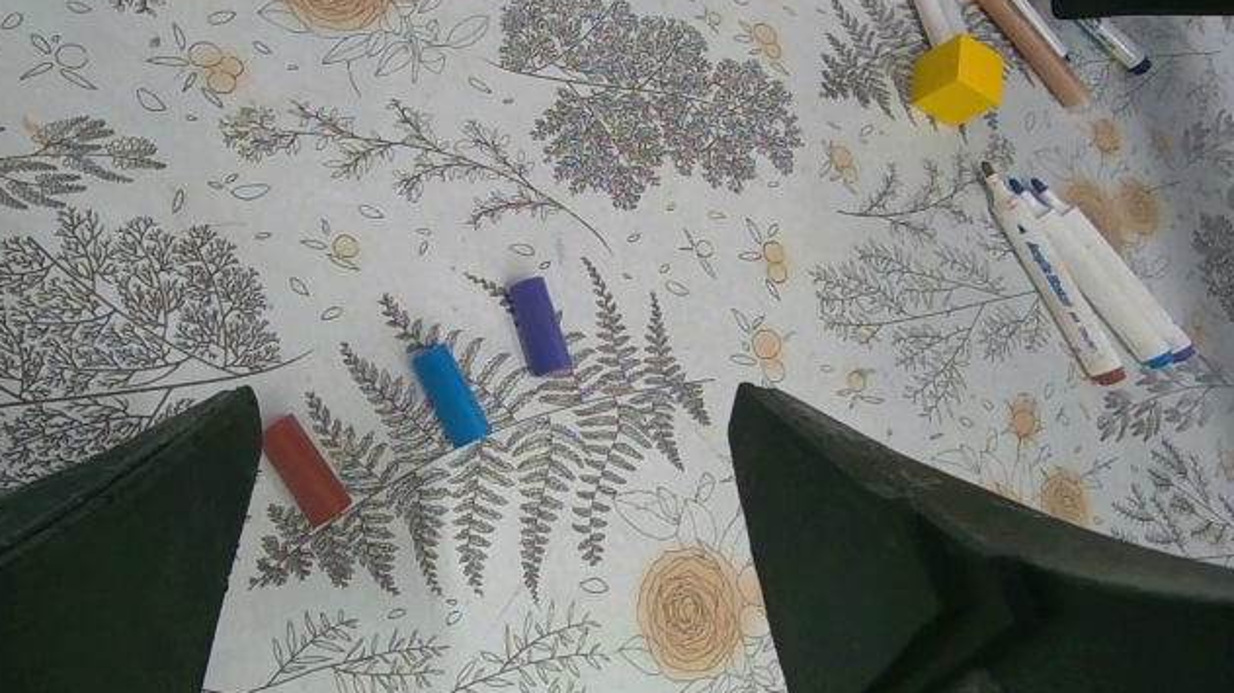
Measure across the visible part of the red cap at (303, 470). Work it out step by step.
Actual size ≈ 3.0 cm
Edge pixels: (273, 425), (334, 516)
Apparent size = √((334 - 273)² + (516 - 425)²) = 110 px
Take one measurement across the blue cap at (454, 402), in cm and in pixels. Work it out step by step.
Actual size ≈ 3.0 cm
Edge pixels: (428, 350), (474, 441)
Apparent size = √((474 - 428)² + (441 - 350)²) = 102 px
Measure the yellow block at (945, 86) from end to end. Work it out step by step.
Actual size ≈ 3.9 cm
Edge pixels: (916, 103), (1000, 58)
Apparent size = √((1000 - 916)² + (103 - 58)²) = 95 px
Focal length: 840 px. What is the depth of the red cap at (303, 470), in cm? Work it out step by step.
Depth = focal length × actual size / apparent size = 840 × 3.0 / 110 = 22.9 cm
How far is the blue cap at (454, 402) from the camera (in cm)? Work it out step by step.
Depth = focal length × actual size / apparent size = 840 × 3.0 / 102 = 24.7 cm
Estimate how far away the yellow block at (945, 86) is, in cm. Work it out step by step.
Depth = focal length × actual size / apparent size = 840 × 3.9 / 95 = 34.5 cm
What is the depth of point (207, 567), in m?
0.12
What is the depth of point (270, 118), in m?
0.26
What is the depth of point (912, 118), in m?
0.37
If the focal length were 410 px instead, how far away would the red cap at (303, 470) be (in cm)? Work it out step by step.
Depth = focal length × actual size / apparent size = 410 × 3.0 / 110 = 11.2 cm
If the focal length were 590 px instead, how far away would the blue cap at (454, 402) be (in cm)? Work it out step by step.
Depth = focal length × actual size / apparent size = 590 × 3.0 / 102 = 17.4 cm
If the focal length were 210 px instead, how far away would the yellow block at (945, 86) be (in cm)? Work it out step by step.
Depth = focal length × actual size / apparent size = 210 × 3.9 / 95 = 8.6 cm
